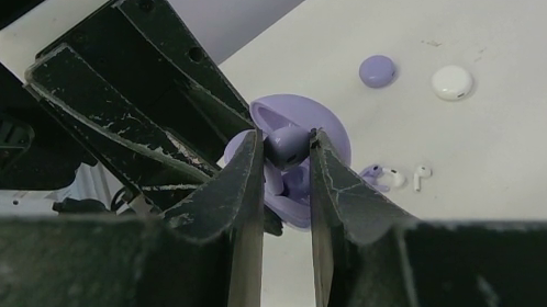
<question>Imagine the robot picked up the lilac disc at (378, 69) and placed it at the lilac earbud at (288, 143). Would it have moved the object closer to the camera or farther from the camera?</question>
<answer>closer</answer>
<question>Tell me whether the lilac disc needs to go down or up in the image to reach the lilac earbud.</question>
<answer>down</answer>
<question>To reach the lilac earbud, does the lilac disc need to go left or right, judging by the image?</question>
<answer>left</answer>
